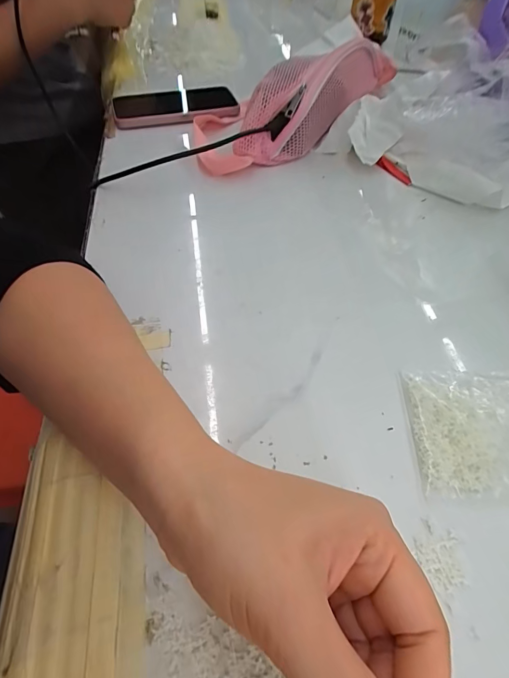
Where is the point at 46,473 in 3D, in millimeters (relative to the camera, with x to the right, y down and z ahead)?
(-124, 80, 226)

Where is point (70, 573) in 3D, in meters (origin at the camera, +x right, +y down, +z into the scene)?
(-0.094, 0.120, 0.194)

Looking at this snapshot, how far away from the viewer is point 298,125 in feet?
1.352

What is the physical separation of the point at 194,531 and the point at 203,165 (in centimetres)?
37.4

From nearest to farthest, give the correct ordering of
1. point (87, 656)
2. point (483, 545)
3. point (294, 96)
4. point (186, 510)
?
point (186, 510)
point (87, 656)
point (483, 545)
point (294, 96)

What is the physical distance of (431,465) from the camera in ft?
0.773

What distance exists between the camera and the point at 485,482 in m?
0.231

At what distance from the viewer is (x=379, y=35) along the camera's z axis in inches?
26.60

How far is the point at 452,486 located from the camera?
0.755 ft

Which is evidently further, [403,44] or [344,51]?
[403,44]

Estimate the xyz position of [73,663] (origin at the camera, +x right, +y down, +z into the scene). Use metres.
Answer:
(-0.082, 0.148, 0.173)

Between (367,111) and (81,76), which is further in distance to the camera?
(81,76)

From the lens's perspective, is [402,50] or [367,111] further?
[402,50]

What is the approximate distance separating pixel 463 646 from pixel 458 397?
0.140 metres

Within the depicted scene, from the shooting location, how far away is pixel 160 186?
0.413m

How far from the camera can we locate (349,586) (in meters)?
0.146

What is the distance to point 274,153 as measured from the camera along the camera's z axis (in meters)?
0.432

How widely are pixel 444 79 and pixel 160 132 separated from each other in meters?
0.336

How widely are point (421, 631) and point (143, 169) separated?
1.358ft

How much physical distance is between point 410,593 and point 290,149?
430 mm

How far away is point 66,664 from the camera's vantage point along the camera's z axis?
6.81 inches

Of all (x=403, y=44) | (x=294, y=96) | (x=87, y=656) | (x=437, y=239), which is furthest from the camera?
(x=403, y=44)
